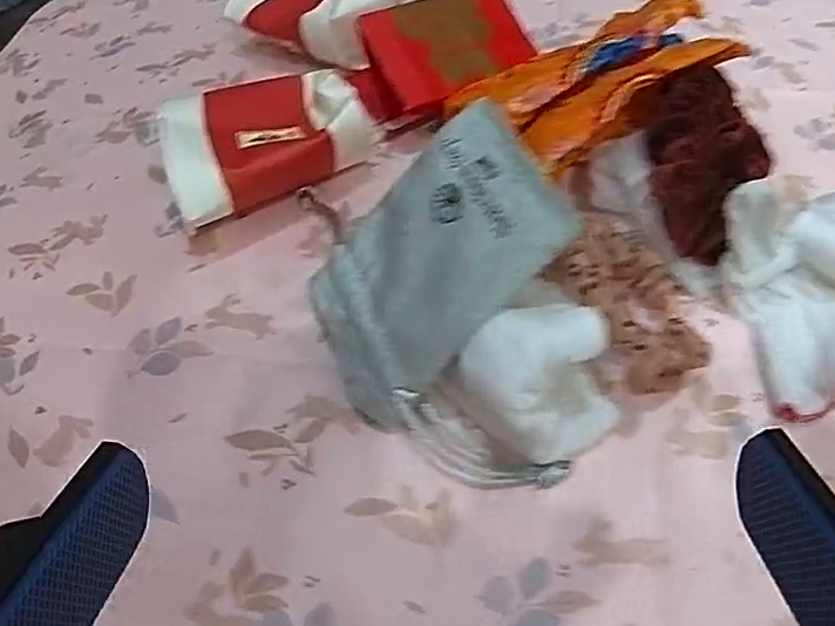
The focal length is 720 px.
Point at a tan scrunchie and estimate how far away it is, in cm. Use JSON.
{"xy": [652, 344], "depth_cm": 21.6}
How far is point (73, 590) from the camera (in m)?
0.080
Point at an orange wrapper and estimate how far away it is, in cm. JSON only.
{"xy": [612, 104], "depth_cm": 24.2}
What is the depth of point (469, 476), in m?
0.227
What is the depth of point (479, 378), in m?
0.208
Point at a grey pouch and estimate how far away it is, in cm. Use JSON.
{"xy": [469, 222], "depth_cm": 22.1}
